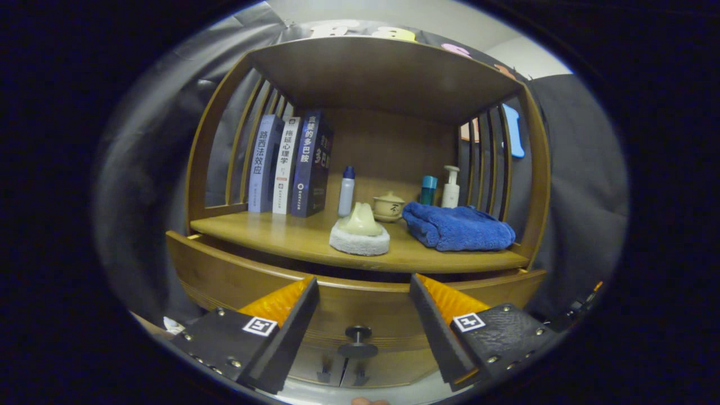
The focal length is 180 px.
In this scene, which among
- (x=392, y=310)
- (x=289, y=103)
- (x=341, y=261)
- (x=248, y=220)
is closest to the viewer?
(x=392, y=310)

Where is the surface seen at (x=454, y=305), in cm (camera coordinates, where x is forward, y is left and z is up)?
(8.8, -5.6, -6.8)

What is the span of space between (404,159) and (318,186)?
27.4cm

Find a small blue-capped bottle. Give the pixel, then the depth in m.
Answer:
(347,192), 0.440 m

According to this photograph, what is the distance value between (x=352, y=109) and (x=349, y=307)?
588 mm

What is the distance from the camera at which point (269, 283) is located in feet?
0.48

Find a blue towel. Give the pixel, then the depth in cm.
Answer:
(457, 227), 23.6 cm

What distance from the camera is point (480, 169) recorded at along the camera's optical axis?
37.9cm

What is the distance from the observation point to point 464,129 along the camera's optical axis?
473 millimetres

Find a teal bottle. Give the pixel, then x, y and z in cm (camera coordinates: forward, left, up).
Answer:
(428, 189), at (45.1, -16.8, 6.0)

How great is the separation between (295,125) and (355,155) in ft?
0.72

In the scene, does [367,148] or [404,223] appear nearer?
[404,223]

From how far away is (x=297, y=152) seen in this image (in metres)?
0.37

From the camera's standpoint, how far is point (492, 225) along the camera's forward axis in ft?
0.81

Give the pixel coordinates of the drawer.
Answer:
[236, 278]

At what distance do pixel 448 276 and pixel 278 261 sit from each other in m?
0.20

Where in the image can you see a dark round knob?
(358,336)

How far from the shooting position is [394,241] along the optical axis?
0.28 m

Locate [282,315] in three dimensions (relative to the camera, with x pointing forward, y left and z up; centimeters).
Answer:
(8.1, 4.7, -7.0)

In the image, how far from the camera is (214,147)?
1.509ft

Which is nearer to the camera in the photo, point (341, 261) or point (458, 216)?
point (341, 261)

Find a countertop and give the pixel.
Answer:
(280, 239)

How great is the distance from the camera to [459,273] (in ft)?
0.64
